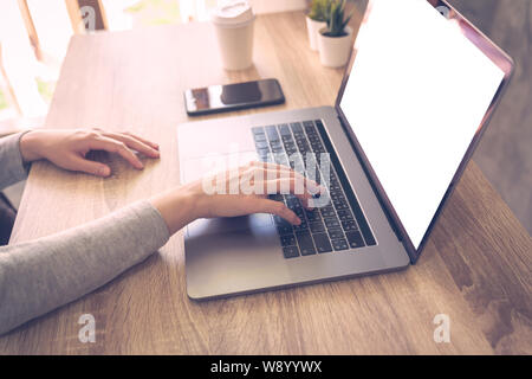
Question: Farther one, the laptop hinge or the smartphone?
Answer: smartphone

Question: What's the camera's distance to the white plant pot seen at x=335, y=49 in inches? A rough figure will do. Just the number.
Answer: 44

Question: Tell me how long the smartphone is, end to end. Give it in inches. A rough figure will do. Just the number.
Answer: 6

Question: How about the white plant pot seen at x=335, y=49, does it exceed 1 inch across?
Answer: yes

